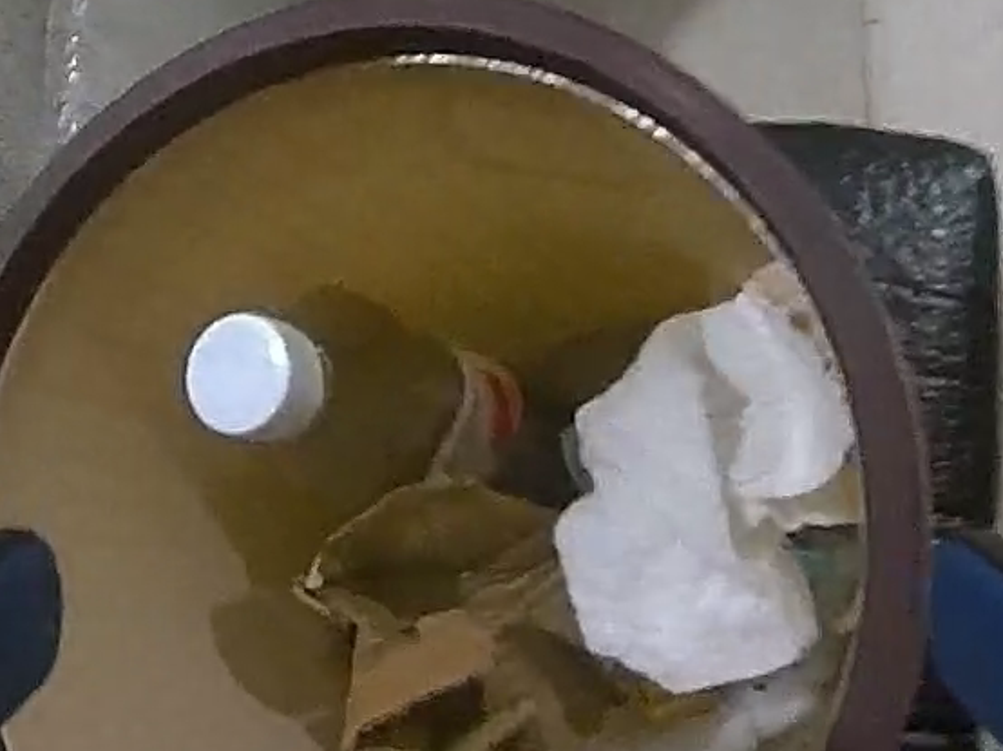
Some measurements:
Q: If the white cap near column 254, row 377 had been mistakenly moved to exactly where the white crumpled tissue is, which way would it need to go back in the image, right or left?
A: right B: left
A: B
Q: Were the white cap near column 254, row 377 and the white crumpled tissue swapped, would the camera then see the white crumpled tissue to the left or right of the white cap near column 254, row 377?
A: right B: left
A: B
